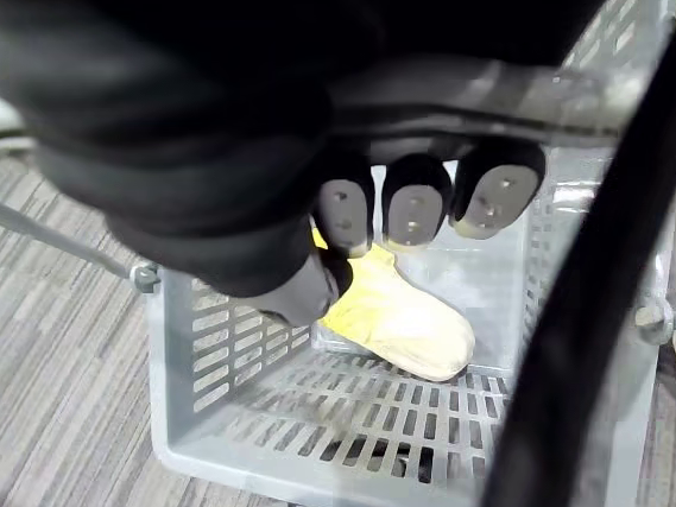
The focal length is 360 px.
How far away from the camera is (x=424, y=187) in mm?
88

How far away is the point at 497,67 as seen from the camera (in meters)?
0.07

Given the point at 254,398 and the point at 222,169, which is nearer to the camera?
the point at 222,169

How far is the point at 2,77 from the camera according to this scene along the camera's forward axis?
4.6cm

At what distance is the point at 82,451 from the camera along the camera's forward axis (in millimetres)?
769

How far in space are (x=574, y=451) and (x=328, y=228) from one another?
7.5 centimetres

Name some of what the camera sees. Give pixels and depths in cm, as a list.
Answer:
- basket (327, 429): 25.0 cm

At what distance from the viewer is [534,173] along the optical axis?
3.18 inches

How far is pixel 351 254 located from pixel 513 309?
280 millimetres

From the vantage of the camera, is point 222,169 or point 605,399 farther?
point 605,399

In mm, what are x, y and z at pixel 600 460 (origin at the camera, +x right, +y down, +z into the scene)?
(118, 93, 156)

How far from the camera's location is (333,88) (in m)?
0.07

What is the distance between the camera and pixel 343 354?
36.9cm

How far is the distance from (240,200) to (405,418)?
0.25 meters

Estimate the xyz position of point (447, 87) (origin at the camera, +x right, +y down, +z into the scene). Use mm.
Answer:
(21, -31, 68)

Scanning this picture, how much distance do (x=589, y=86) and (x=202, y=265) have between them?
8.3cm

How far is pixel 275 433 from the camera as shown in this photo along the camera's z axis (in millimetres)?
245

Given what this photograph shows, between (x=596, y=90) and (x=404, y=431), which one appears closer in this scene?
(x=596, y=90)
